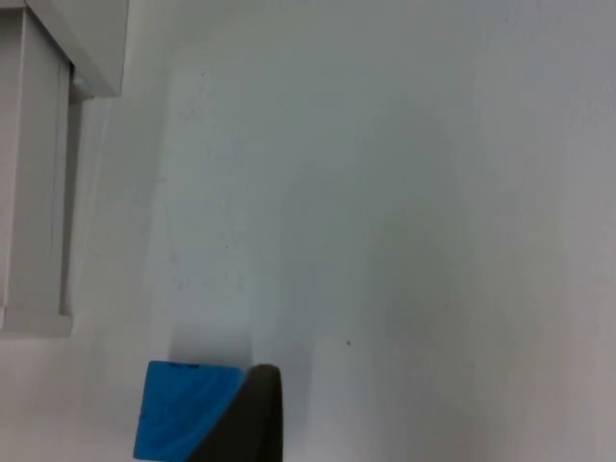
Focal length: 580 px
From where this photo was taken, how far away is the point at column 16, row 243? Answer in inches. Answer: 12.7
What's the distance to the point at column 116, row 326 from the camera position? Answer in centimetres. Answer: 37.1
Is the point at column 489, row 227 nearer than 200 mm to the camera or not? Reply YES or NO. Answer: NO
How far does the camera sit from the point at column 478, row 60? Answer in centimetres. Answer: 41.4
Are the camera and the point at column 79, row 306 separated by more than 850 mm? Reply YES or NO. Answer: NO
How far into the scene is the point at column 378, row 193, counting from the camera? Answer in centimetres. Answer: 38.7
